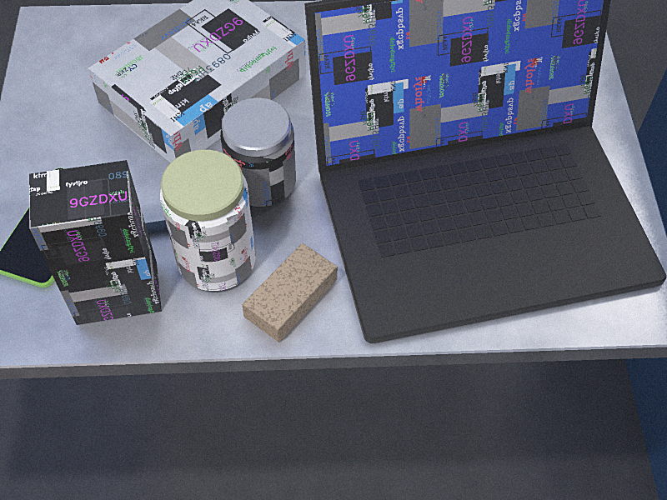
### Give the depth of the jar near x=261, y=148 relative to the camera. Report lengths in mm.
968 millimeters.

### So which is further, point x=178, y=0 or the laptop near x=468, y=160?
Point x=178, y=0.

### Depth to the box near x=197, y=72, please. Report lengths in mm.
1088 millimeters.

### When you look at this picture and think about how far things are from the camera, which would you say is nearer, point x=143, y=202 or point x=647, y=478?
Point x=143, y=202.

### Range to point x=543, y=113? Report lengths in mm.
1087 millimeters.

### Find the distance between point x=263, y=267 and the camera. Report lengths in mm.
1011 millimeters.

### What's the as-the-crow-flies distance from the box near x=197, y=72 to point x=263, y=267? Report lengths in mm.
261 millimeters.

